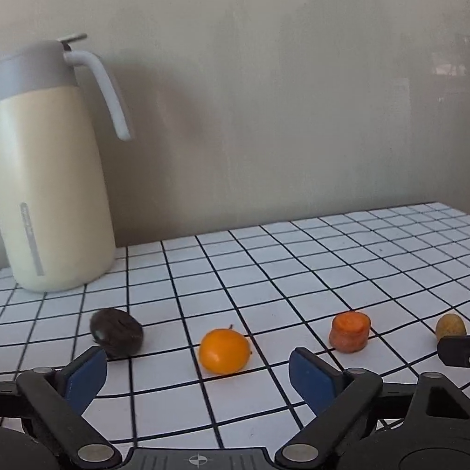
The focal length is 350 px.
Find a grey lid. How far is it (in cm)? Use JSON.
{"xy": [36, 67], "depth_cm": 28.1}
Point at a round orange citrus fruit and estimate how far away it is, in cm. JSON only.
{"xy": [225, 349], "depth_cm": 22.0}
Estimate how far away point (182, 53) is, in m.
0.417
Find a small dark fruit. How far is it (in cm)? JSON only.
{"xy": [117, 332], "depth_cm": 24.4}
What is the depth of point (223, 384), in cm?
22.2
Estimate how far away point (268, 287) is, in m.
0.333
